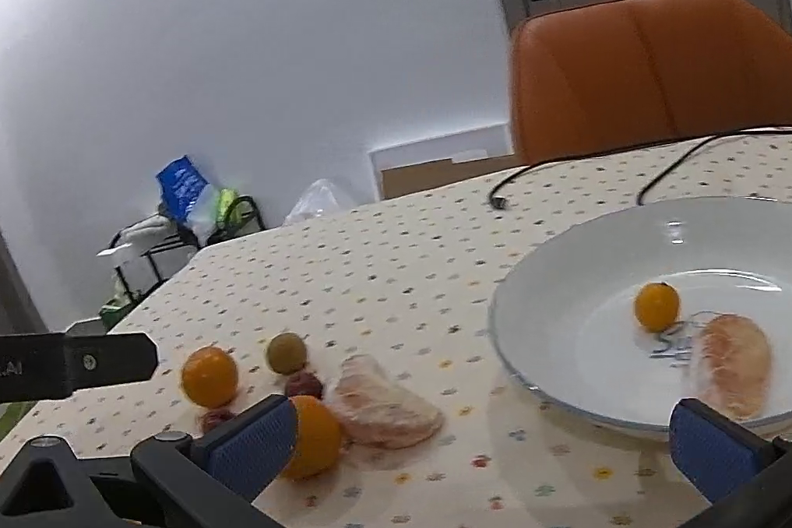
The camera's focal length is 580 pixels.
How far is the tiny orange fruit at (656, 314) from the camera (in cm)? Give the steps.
Actual size ≈ 2.6 cm
Opposite edges: (656, 283), (656, 333)
Size in pixels = 333 − 283 = 50 px
Depth = focal length × actual size ÷ size in pixels = 580 × 2.6 ÷ 50 = 30.2 cm
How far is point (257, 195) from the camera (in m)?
1.970
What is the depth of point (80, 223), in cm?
211.7
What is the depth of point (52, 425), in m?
0.353
